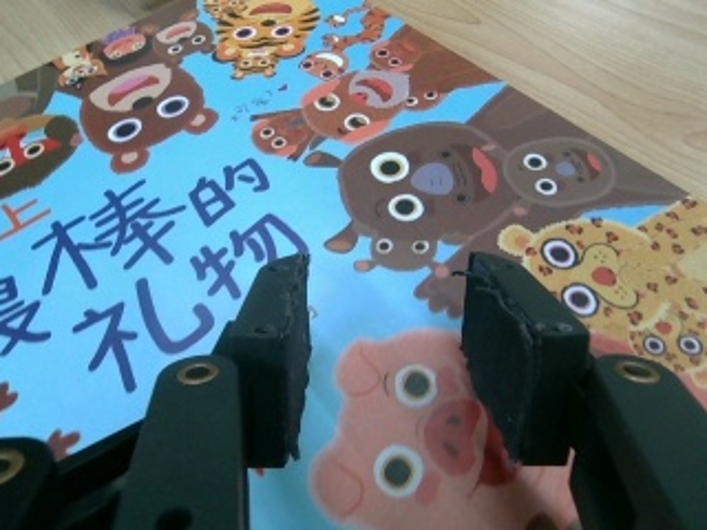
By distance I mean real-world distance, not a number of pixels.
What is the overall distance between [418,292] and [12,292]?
111 millimetres

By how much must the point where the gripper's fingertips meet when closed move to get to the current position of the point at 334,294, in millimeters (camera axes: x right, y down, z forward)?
(-12, 1, 8)

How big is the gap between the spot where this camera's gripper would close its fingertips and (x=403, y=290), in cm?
0.9

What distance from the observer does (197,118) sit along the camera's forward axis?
0.164 m

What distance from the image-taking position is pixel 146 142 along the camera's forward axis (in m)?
0.159

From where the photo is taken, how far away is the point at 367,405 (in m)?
0.105

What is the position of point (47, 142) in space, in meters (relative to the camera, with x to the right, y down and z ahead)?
(-0.106, -0.043, 0.165)

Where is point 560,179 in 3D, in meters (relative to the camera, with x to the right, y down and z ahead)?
(0.058, -0.024, 0.134)

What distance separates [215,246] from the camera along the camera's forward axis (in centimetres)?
13.3

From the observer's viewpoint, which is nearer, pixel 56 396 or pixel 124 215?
pixel 56 396

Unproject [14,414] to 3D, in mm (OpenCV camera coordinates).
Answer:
(-80, 35, 111)

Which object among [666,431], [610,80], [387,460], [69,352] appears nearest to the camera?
[666,431]

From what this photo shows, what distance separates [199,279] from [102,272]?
2.9 cm

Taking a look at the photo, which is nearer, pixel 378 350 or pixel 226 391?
pixel 226 391

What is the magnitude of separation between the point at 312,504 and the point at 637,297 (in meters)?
0.087

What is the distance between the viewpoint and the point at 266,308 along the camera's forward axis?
7.5 cm

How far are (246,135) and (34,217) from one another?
0.070m

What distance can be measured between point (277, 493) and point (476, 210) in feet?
0.280

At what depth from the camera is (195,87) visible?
0.173 meters

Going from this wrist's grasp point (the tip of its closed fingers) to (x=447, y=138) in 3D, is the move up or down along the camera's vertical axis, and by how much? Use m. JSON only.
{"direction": "up", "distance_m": 0.045}

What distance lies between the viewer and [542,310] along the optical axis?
0.238 ft

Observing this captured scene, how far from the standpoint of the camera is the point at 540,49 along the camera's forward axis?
0.659 feet

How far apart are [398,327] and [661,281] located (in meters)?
0.064

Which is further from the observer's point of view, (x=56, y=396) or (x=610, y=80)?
(x=610, y=80)

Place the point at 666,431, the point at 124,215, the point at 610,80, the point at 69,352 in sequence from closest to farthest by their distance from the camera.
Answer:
the point at 666,431, the point at 69,352, the point at 124,215, the point at 610,80

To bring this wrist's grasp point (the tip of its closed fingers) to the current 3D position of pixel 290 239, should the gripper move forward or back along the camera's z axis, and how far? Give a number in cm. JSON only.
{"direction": "forward", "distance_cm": 1.9}

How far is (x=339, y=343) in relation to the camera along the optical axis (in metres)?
0.114
